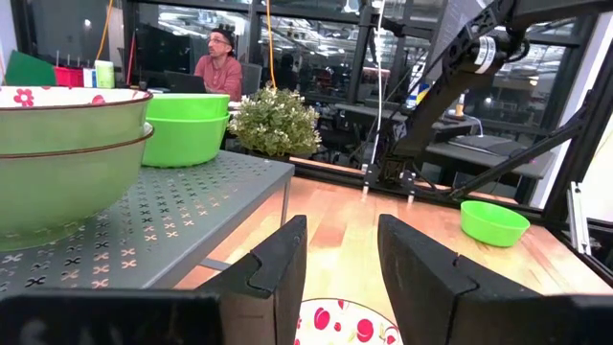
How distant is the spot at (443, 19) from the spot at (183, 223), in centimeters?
About 108.5 centimeters apart.
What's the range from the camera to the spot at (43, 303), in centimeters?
3.6 centimeters or so.
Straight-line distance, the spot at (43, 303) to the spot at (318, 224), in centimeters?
Best guess: 51.8 centimeters.
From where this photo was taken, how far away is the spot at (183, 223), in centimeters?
Roughly 19.9 centimeters.
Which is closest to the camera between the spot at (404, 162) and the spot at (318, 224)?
Should be the spot at (318, 224).
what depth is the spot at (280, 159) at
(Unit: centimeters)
The spot at (280, 159) sits about 67.4 centimeters away.
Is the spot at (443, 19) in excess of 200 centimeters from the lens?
No
